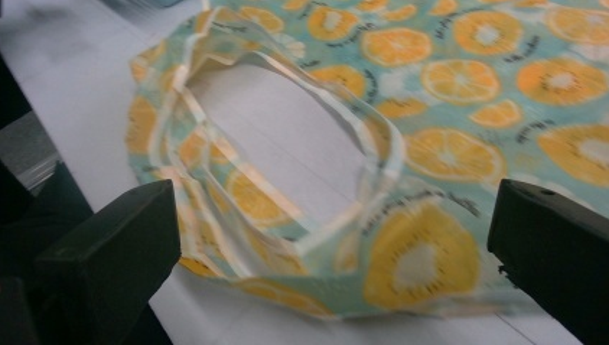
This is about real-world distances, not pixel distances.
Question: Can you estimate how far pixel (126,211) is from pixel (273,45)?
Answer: About 20.5 cm.

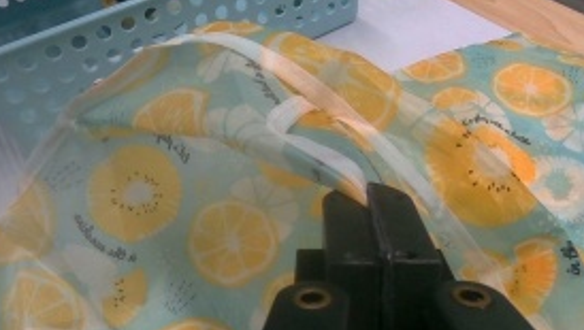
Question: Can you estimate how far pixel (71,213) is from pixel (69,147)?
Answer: About 3.1 cm.

